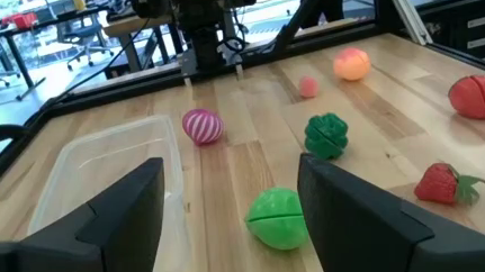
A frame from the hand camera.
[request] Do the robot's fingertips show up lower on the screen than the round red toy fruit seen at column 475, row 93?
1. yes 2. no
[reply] 1
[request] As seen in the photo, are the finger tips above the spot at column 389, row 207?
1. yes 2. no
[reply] 1
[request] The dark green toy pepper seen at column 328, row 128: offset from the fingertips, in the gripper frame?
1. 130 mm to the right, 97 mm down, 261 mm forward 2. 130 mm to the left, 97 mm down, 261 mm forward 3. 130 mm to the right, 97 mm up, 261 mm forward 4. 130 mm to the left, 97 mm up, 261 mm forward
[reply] 1
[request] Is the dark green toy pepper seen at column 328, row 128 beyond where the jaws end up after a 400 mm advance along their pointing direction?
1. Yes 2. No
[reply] 2
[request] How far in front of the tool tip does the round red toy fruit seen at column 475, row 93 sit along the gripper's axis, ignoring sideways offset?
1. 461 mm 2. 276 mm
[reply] 2
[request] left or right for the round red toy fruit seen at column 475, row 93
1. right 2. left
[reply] 1
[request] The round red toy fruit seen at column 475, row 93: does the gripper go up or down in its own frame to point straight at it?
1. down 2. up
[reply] 1
